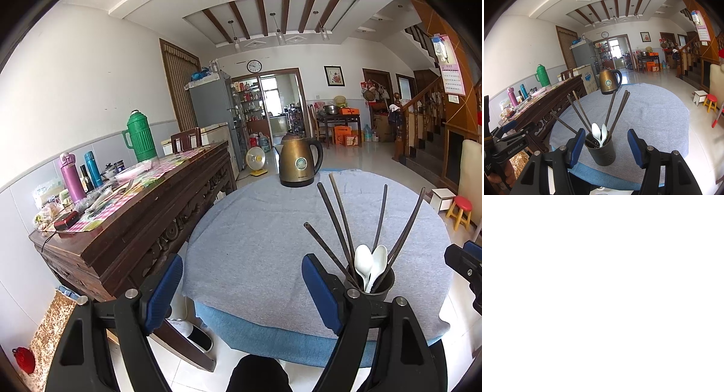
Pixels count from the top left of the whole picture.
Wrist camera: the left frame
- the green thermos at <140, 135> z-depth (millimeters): 851
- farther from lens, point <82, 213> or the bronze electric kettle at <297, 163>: bronze electric kettle at <297, 163>
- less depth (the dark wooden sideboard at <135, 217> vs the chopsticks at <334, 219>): chopsticks
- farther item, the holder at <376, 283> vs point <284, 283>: point <284, 283>
